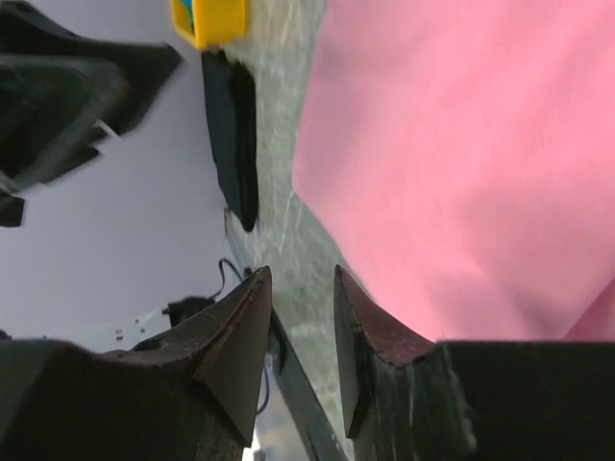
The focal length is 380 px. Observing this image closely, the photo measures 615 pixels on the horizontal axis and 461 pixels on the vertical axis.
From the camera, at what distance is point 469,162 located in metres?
0.149

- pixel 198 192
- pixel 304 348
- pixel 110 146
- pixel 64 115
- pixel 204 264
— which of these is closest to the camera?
pixel 64 115

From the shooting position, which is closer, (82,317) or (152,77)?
(152,77)

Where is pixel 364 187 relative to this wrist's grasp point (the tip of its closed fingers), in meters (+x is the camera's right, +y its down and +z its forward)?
(0.035, -0.043, 0.074)

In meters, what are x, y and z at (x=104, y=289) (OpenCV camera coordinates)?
(-0.452, 0.130, 0.805)

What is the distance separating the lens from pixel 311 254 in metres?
0.378

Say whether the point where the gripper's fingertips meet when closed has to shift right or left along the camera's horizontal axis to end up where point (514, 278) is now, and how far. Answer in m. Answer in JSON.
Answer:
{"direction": "right", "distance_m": 0.078}

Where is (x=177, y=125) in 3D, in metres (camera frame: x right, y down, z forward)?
(-0.256, -0.193, 0.700)

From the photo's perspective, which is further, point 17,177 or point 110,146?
point 110,146

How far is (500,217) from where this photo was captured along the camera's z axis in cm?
13.9

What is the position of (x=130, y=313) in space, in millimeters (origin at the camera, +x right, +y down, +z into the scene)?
(-424, 194, 861)

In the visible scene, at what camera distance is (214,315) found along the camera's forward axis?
9.4 centimetres

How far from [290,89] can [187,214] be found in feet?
1.696

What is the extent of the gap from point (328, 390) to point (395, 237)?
26.5cm

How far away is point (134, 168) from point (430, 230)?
2.219 ft

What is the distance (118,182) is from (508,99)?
73.2 cm

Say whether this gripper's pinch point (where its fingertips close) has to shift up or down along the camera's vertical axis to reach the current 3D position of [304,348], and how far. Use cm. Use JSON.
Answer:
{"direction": "down", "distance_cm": 12.7}

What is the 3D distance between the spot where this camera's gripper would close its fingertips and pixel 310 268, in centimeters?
24.0

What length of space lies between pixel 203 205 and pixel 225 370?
76.3cm

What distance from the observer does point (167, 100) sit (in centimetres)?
67.1

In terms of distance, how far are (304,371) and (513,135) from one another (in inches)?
16.38

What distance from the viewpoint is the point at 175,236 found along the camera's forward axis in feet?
2.674

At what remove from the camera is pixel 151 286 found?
0.849 m

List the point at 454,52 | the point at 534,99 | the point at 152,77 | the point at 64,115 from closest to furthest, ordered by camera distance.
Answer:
the point at 534,99, the point at 454,52, the point at 64,115, the point at 152,77

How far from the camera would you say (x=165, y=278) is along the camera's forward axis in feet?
2.807

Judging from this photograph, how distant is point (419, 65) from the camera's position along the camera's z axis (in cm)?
16.6

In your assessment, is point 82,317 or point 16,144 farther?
point 82,317
